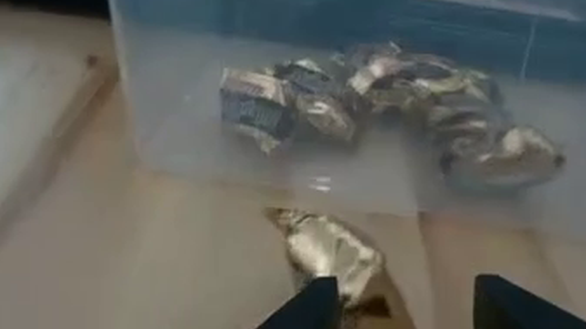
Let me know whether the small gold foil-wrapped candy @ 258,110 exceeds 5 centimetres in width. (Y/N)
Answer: N
